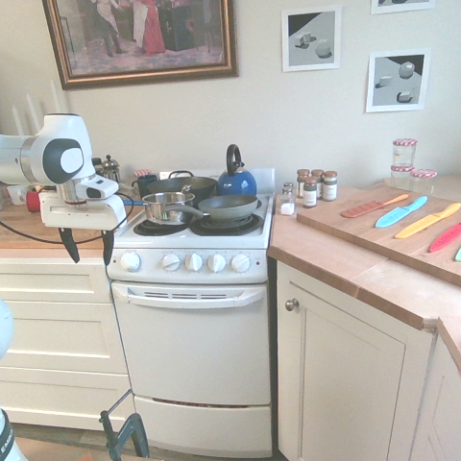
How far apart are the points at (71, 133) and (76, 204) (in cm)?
15.7
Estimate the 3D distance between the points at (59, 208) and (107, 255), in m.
0.152
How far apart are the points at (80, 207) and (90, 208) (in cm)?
2.7
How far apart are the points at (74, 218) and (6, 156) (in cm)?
20.8
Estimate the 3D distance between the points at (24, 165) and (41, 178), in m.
0.036
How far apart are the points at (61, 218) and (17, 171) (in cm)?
18.9
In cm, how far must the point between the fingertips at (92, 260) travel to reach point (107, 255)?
5.6
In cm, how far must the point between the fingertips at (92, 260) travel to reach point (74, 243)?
6.0
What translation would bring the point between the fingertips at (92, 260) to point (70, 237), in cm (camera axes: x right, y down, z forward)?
-4.4, -5.7, -2.6
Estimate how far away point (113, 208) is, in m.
0.820
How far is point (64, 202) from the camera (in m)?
0.848
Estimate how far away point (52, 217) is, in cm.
87.4
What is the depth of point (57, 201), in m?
0.851
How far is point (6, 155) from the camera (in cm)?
69.5
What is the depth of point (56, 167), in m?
0.696
